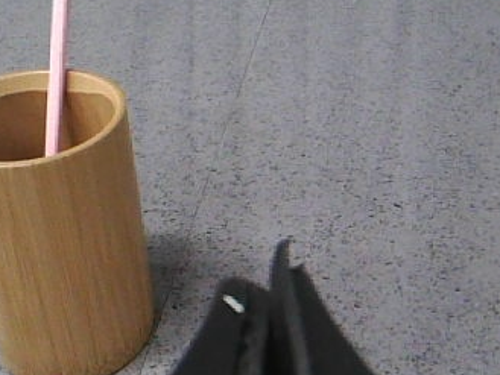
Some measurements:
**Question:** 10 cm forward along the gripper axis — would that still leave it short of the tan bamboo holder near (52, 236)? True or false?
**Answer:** True.

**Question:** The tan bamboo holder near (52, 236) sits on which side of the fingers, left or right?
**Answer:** Left.

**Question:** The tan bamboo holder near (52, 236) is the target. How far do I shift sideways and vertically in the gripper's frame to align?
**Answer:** 8.6 cm left; 7.9 cm down.

